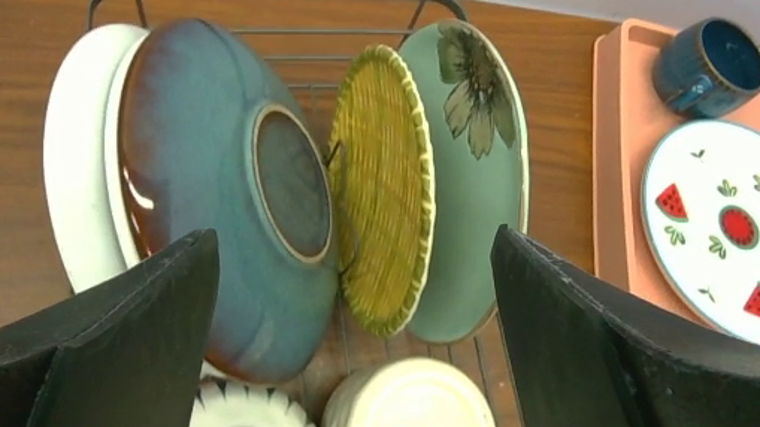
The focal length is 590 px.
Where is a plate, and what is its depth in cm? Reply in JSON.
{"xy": [469, 93], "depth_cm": 35.0}
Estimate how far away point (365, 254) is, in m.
0.368
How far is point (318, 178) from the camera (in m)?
0.371
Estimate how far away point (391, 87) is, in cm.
33.7
